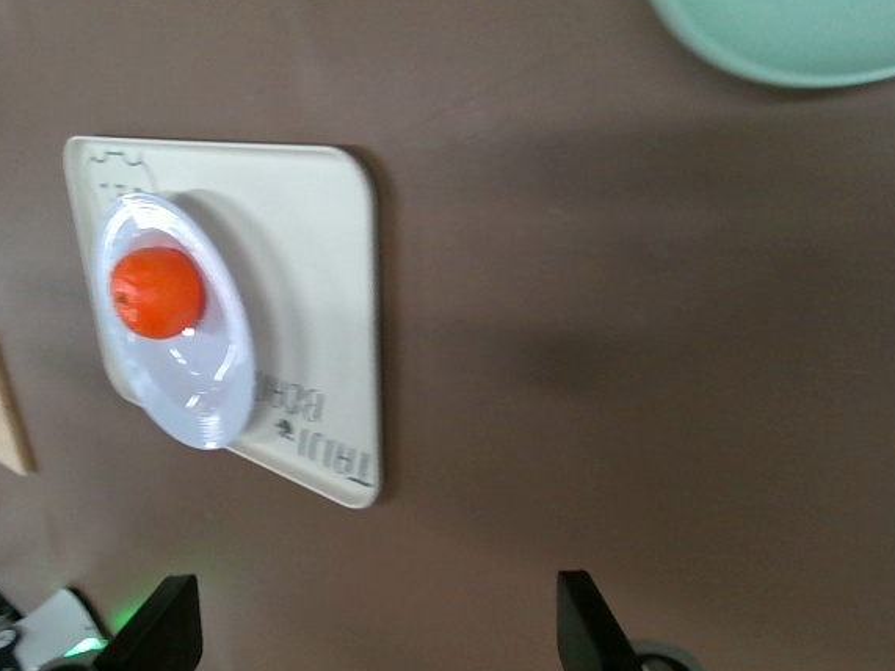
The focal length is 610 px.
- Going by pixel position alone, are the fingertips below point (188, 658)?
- no
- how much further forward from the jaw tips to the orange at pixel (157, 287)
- around 32.5 cm
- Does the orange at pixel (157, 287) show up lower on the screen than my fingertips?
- no
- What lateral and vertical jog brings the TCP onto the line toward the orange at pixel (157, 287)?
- 19.3 cm to the left; 8.0 cm up
